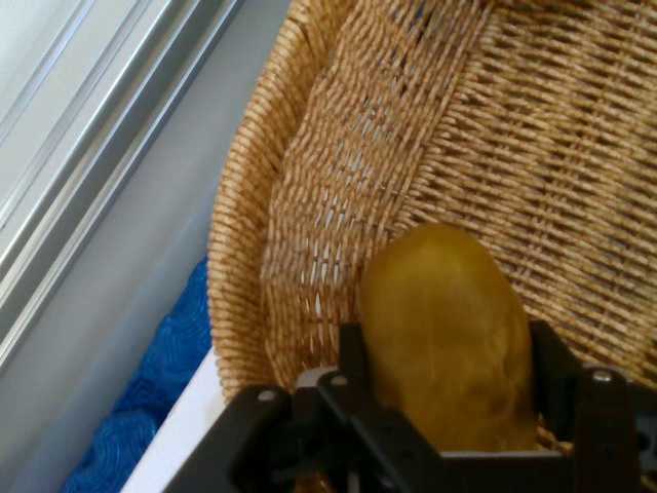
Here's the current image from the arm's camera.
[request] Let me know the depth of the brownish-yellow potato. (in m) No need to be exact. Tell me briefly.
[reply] About 0.16 m from the camera.
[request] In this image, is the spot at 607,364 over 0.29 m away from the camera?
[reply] Nope.
